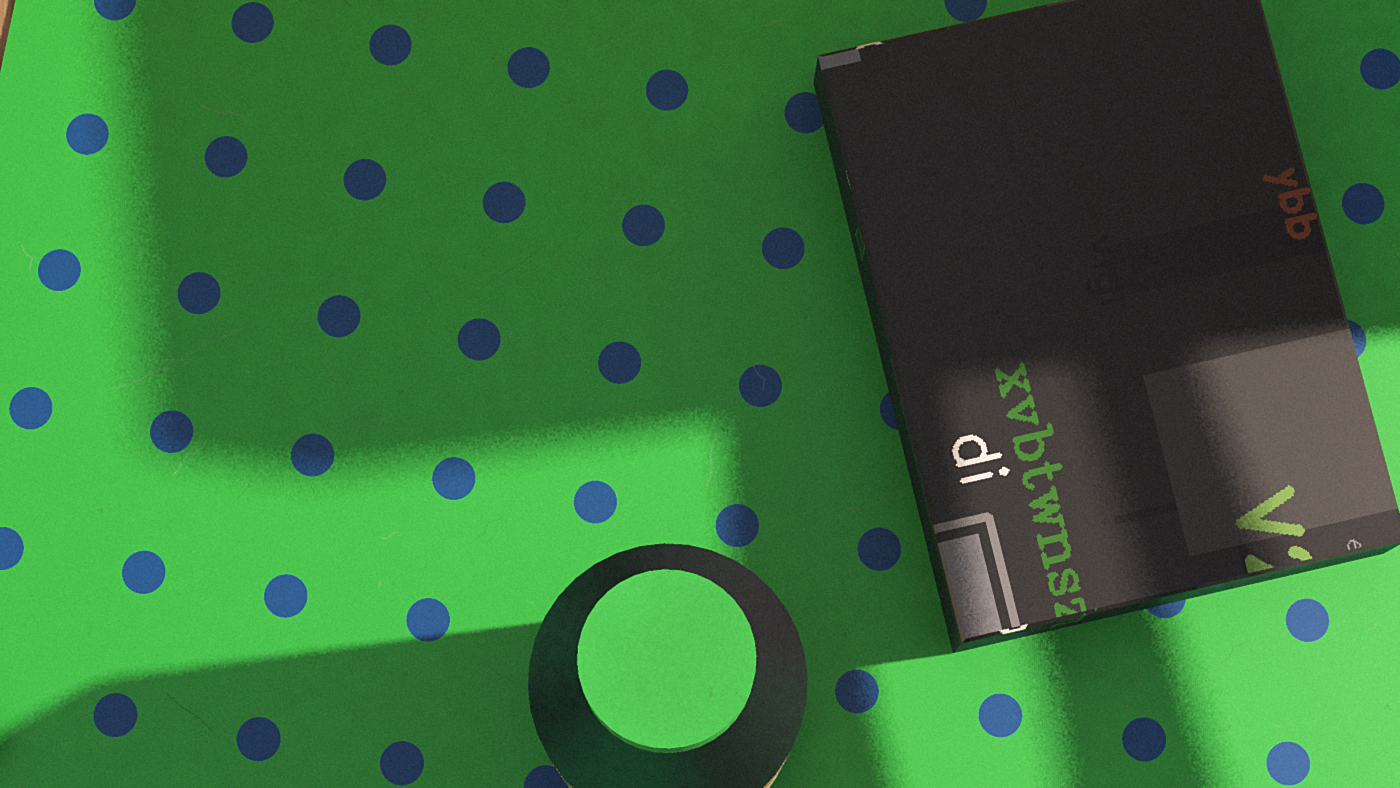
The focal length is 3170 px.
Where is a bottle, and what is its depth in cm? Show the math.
Location: (667, 674)
Endpoints: (529, 665), (805, 665)
Size in pixels = 805 - 529 = 276 px
Physical size ≈ 5.0 cm
Depth = focal length * physical size / size in pixels = 3170 * 5.0 / 276 = 57.4 cm
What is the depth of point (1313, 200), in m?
0.683
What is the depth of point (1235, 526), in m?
0.671
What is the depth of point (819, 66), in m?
0.690
